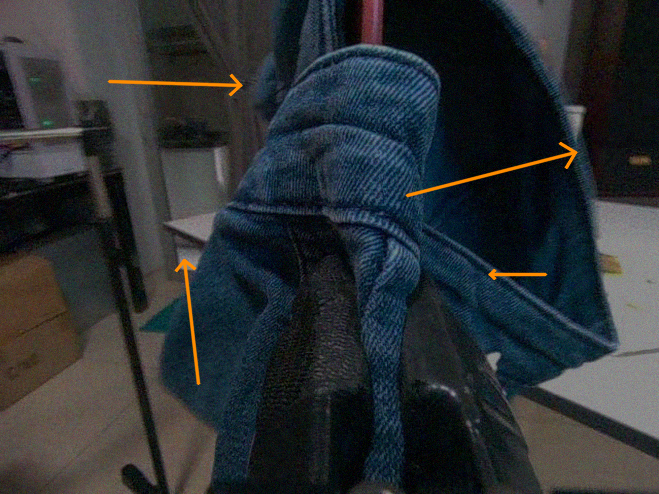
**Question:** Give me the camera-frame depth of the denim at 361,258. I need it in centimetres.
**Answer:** 6.9

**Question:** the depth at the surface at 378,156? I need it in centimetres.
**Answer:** 7.5

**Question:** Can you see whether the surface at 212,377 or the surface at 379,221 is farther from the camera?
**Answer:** surface at 212,377

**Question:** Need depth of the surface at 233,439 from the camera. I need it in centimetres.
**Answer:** 9.0

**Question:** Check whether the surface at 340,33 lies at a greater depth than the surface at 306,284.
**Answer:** yes

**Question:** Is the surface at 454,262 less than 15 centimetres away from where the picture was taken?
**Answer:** yes

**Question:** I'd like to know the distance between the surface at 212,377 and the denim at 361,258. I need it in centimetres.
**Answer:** 7.5

